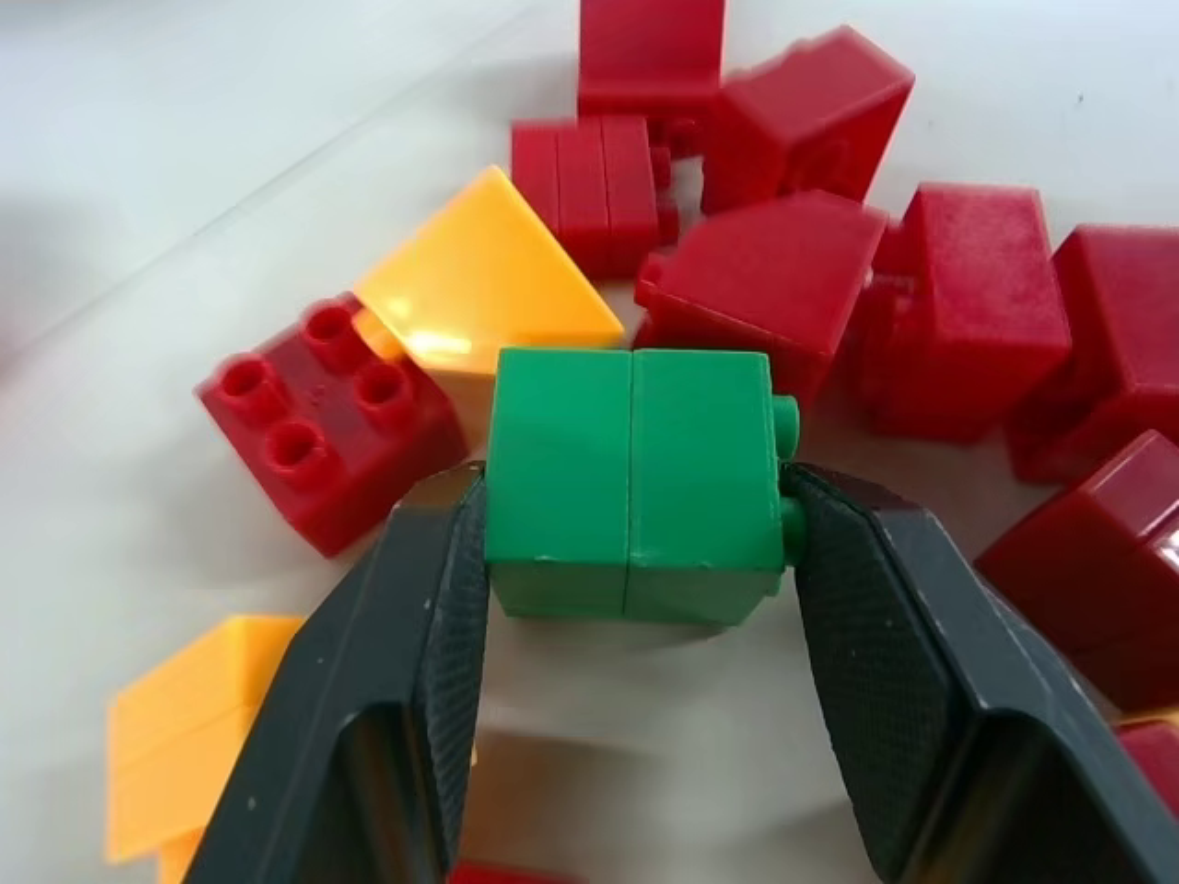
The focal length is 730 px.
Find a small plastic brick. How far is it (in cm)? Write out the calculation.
Pixel: (630, 487)
Opposite edges: (639, 621), (644, 351)
Apparent span = √((644 − 639)² + (621 − 351)²) = 270 px
True span ≈ 3.9 cm
Distance = focal length × true span ÷ apparent span = 730 × 3.9 ÷ 270 = 10.5 cm
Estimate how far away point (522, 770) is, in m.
0.104
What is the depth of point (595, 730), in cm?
10.5
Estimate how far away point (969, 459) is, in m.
0.124
